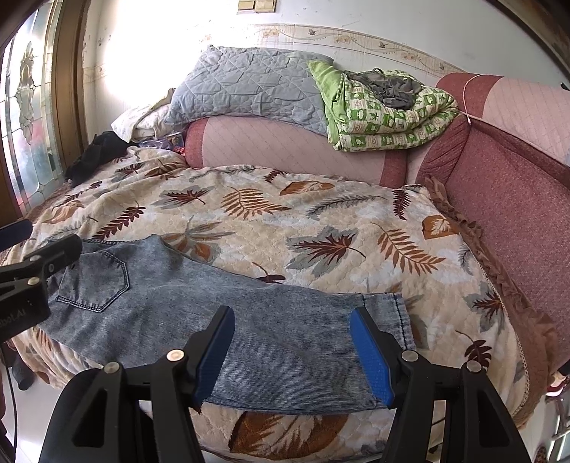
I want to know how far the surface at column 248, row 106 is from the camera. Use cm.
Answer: Depth: 67.2 cm.
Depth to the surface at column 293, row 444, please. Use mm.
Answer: The depth is 167 mm.
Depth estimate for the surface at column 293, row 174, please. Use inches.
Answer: 28.4 in or so.
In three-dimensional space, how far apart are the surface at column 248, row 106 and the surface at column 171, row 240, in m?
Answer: Around 0.505 m, point to point.
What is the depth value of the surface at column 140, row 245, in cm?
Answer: That's 35.5 cm.
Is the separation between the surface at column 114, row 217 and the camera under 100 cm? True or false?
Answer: True
